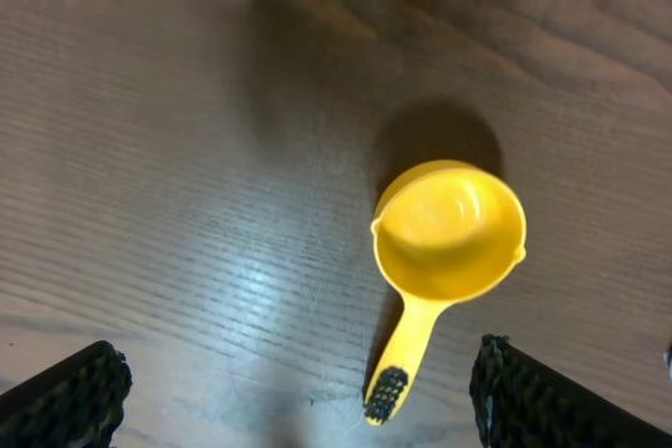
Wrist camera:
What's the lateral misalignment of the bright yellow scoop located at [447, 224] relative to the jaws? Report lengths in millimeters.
Right: 72 mm
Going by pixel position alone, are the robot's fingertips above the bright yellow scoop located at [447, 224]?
No
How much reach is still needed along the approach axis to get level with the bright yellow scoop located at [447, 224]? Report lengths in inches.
4.3 in
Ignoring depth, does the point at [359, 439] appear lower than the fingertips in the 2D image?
Yes
